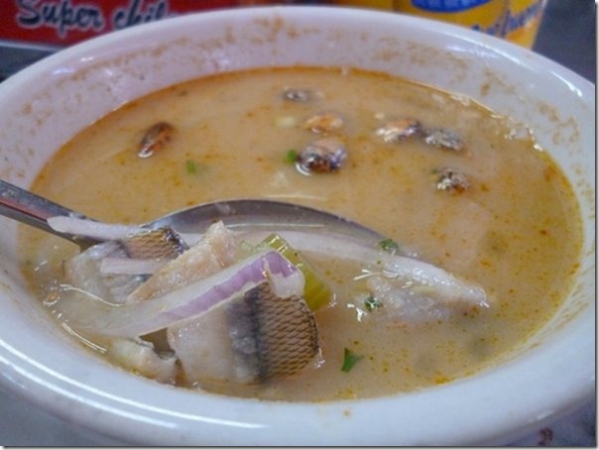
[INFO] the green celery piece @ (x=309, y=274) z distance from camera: 0.256 meters
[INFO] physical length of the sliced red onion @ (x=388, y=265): 0.061 meters
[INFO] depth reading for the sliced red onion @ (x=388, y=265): 0.272 meters
